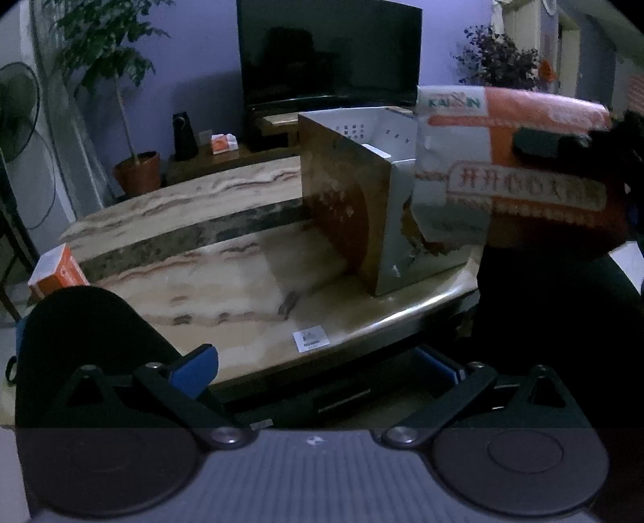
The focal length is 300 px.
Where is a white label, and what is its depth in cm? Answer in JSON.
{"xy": [312, 338], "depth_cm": 41.2}
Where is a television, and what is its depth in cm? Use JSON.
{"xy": [309, 55], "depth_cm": 125.8}
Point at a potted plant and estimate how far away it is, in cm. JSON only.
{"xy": [493, 60], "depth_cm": 149.4}
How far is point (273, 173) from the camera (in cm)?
84.6
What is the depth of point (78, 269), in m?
0.413
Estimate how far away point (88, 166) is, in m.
1.093
